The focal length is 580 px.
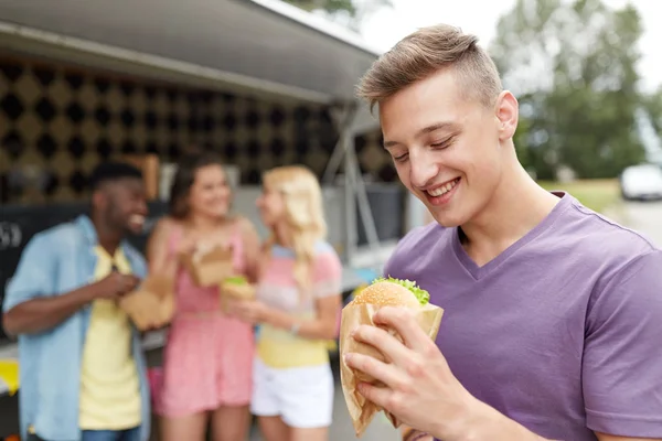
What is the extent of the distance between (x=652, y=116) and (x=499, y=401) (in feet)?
136

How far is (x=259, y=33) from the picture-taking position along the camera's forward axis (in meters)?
3.21

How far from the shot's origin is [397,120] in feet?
3.41

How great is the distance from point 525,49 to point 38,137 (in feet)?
108

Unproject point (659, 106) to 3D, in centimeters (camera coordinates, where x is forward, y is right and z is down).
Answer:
(3666, 2068, -719)

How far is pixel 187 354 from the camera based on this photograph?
2654 mm

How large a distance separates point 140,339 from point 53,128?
5722 mm

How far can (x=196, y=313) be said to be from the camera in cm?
274

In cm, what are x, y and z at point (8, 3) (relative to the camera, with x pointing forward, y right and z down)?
(263, -146, -98)

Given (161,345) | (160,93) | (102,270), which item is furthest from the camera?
(160,93)

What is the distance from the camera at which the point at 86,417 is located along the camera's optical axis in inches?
89.3

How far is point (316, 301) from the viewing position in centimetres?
281

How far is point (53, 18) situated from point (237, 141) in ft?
21.6

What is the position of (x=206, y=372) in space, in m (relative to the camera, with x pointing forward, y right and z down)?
(2.64, -0.56, 0.69)

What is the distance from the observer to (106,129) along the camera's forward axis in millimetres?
7965

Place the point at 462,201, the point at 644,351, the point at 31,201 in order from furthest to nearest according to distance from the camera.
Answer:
the point at 31,201 > the point at 462,201 > the point at 644,351

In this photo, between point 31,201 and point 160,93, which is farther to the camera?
point 160,93

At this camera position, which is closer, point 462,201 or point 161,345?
point 462,201

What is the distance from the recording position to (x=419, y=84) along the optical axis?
1020 millimetres

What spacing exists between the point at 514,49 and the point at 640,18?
7.37 meters

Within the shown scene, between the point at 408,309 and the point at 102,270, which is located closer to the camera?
the point at 408,309

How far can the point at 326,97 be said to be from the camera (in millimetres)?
6070

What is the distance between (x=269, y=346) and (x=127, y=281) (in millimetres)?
779
